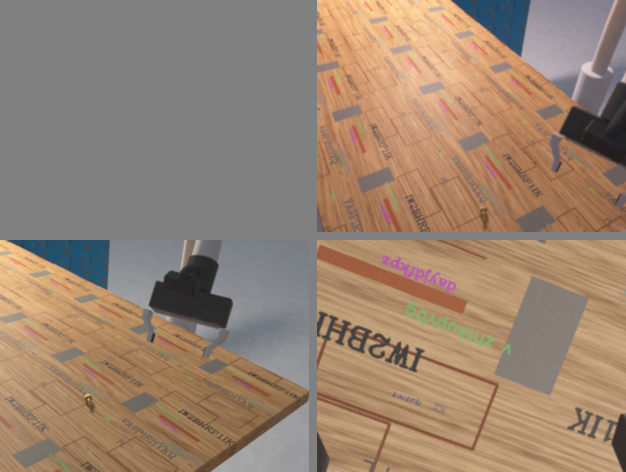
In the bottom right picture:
estimated depth of the surface at (527, 244) (cm): 23.4
distance from camera to the surface at (381, 452) (cm): 23.9
the surface at (347, 383) distance from lens (cm): 23.5
